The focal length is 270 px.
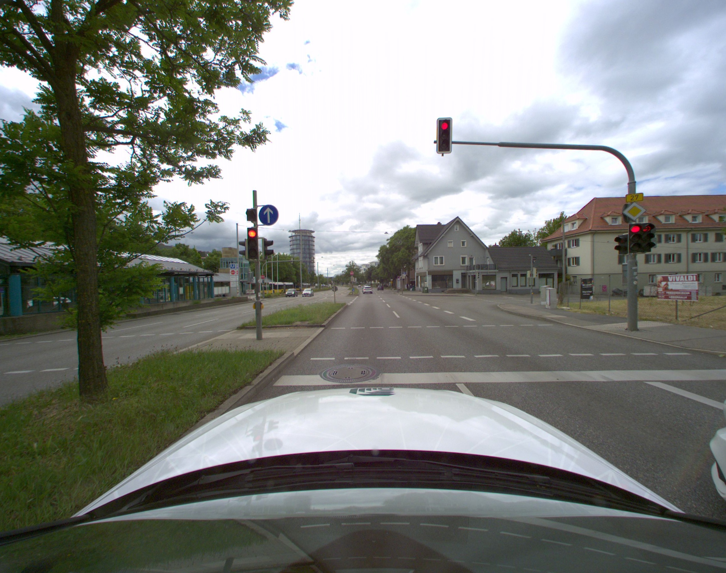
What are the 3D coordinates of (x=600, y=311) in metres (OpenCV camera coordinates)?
(10.35, 1.17, 12.12)

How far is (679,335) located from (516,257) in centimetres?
3702

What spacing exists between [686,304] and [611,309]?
3.92 m

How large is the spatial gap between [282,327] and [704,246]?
60.3 meters

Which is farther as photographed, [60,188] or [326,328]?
[326,328]

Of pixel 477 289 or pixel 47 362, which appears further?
pixel 477 289

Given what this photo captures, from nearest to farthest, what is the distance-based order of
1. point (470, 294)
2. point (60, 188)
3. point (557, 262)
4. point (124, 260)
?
point (60, 188), point (124, 260), point (470, 294), point (557, 262)

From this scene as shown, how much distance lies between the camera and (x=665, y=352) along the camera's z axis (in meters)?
5.93

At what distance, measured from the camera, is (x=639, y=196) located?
26.7 ft

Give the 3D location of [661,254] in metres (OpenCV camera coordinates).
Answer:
(42.64, -4.38, 39.42)

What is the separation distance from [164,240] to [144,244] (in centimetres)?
24

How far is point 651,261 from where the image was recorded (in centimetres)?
3932

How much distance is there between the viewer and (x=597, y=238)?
39.4 m

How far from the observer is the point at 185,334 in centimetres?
940

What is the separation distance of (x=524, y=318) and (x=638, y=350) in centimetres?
621

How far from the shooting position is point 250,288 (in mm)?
68970

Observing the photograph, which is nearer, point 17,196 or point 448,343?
point 17,196

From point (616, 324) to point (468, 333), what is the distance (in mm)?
5362

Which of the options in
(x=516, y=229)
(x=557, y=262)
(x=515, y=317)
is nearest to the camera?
(x=515, y=317)

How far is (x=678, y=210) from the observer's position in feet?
136

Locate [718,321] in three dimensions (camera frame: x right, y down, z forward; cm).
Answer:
(1095, 114, 849)

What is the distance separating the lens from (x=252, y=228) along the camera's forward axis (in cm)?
755

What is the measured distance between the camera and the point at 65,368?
5620 millimetres
